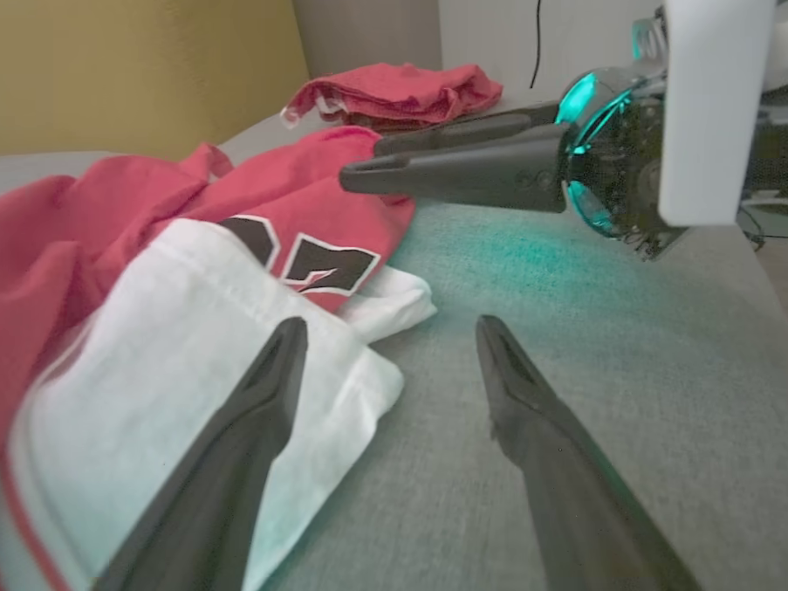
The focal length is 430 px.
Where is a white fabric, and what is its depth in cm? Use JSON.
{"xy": [122, 402], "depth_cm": 12.8}
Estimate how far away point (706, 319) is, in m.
0.188
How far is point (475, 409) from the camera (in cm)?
15.7
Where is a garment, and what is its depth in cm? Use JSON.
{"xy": [382, 96], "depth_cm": 33.0}
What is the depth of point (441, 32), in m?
0.907
